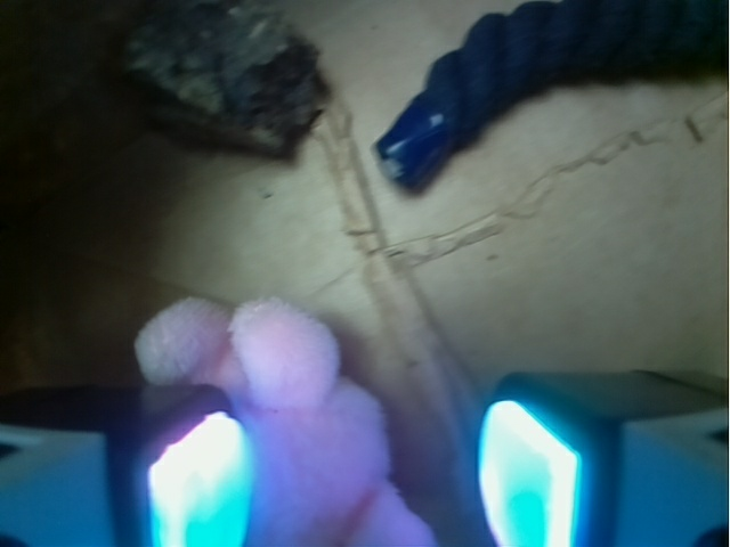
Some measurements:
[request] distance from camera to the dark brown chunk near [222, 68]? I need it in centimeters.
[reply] The dark brown chunk near [222, 68] sits about 6.7 cm away.
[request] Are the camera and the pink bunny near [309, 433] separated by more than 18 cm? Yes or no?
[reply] No.
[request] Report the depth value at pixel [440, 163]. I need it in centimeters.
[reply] About 8.6 cm from the camera.
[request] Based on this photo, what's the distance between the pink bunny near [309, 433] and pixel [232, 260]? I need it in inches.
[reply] Somewhere around 1.7 in.
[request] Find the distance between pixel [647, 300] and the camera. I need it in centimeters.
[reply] About 8.0 cm.
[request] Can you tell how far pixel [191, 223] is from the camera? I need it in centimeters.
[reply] Depth: 9.2 cm.
